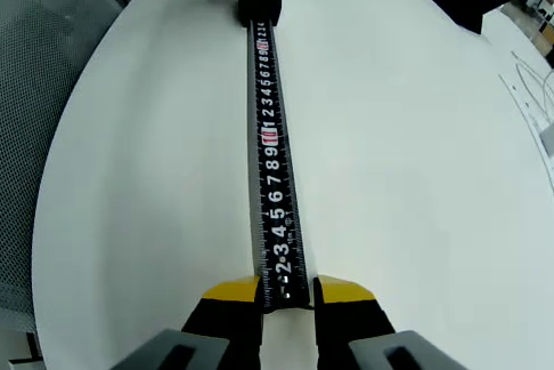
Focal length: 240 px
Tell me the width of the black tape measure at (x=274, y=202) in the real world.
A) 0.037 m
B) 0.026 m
B)
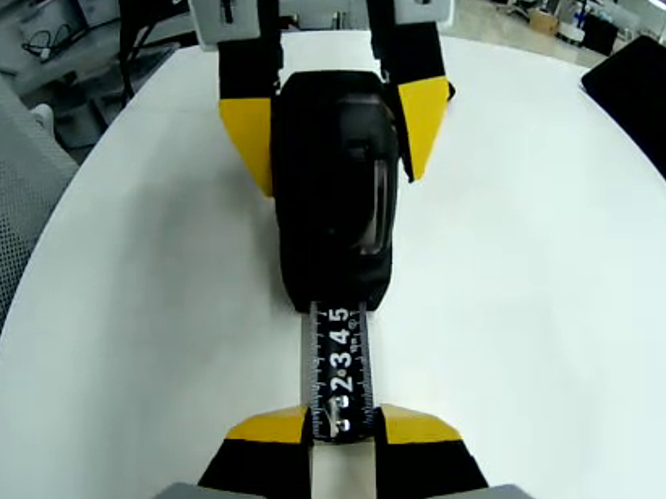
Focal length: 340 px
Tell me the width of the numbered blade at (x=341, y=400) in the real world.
0.021 m
